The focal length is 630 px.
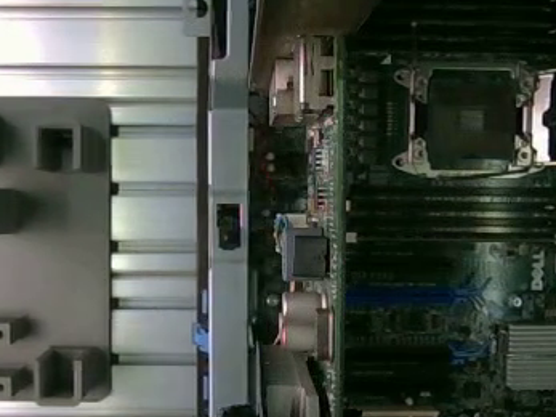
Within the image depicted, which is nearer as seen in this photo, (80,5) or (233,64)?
(233,64)

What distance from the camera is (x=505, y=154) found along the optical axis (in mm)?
426

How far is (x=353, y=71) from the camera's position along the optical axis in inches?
16.62

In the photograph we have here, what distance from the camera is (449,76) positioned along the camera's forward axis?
424mm

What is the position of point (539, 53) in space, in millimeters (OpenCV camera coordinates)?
(171, -101, 426)

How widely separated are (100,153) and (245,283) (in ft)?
0.668

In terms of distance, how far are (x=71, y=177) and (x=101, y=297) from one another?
0.085 meters

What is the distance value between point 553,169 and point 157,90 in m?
0.272

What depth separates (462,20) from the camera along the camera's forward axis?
424 mm

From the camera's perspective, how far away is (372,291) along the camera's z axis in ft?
1.386

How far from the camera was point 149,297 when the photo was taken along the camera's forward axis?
0.436 meters

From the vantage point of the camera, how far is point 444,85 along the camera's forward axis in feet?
1.392

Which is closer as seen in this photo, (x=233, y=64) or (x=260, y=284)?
(x=233, y=64)

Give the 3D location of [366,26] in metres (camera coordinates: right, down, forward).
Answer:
(0.057, -0.118, 0.420)

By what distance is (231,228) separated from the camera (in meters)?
0.270

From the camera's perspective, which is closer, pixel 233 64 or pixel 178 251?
pixel 233 64

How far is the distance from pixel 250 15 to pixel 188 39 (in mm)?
158

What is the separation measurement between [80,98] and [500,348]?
0.332 metres

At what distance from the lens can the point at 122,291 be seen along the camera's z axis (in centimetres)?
43.5

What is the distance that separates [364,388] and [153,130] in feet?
0.747

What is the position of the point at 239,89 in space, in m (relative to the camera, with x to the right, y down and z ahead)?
(-0.017, -0.052, 0.280)
